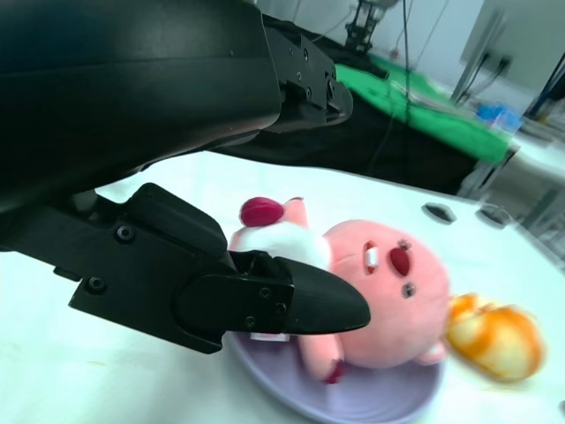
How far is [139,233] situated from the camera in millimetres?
85

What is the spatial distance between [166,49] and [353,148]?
2.801 ft

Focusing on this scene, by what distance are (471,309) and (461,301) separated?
0.02 m

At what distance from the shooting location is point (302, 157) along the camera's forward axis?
88.7cm

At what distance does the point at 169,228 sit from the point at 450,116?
0.97 m

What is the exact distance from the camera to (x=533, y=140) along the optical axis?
1.24 m

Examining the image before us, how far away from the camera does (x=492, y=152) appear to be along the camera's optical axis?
0.90 m

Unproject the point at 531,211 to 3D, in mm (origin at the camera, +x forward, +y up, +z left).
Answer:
(1151, 2, -812)

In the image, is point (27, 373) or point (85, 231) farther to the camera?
point (27, 373)

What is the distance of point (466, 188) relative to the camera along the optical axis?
96.2 centimetres

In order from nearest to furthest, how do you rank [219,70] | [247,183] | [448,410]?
[219,70], [448,410], [247,183]

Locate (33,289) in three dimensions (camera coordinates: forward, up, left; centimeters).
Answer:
(26.3, -5.9, 19.2)

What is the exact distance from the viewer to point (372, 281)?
0.25 meters

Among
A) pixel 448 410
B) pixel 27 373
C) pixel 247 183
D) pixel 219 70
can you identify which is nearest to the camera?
pixel 219 70

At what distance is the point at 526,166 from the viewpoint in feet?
3.25

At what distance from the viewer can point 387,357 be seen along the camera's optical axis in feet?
0.83

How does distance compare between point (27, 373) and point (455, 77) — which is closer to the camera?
point (27, 373)

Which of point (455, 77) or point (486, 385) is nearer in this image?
point (486, 385)

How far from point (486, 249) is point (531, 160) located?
0.58 meters

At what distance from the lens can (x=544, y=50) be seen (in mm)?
1091

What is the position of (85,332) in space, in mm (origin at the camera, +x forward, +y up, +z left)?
(249, -87, 145)

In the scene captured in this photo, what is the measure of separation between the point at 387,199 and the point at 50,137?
59.8 cm

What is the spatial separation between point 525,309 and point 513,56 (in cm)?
108.7
